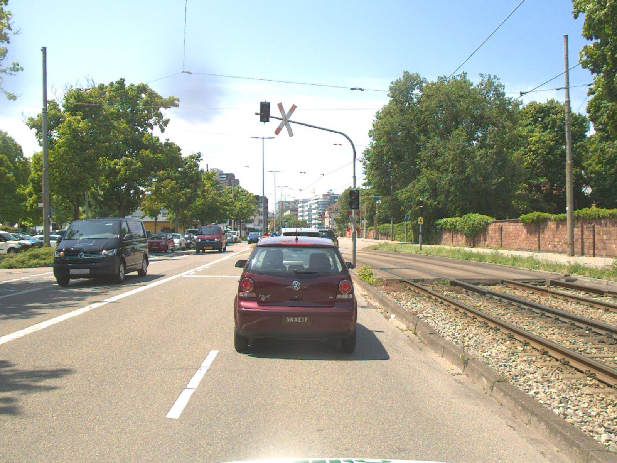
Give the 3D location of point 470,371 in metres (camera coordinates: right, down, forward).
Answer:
(1.86, 1.53, 7.15)

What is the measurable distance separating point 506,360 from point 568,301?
7009mm

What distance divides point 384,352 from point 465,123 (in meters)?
58.9

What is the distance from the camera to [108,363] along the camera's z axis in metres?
7.25

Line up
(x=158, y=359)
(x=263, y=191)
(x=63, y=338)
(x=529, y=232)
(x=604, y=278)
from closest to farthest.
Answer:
(x=158, y=359), (x=63, y=338), (x=604, y=278), (x=529, y=232), (x=263, y=191)

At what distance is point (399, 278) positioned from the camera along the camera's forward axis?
62.7 feet

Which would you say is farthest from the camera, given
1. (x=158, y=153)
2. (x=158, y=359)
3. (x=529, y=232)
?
(x=158, y=153)

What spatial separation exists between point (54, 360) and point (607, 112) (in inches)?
937

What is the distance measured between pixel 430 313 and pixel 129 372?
21.1 feet

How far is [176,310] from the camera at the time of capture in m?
12.0

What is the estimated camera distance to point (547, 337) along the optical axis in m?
9.43

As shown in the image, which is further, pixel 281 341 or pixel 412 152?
pixel 412 152

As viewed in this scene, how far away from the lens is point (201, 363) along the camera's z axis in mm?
7316

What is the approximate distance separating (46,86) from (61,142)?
9.34 ft

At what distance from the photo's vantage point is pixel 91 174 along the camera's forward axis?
35.5 m

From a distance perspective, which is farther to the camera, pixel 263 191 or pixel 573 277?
pixel 263 191

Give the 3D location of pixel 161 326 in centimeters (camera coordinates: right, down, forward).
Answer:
(-237, 147, 1005)

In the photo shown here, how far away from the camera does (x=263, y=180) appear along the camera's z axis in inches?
2373

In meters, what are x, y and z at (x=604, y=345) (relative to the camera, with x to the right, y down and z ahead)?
(4.20, 1.53, 8.84)

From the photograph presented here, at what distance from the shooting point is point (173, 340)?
882 centimetres

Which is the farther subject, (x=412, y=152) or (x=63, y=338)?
(x=412, y=152)

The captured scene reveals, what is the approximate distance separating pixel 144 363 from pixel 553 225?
32.4 m

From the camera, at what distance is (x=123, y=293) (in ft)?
50.0
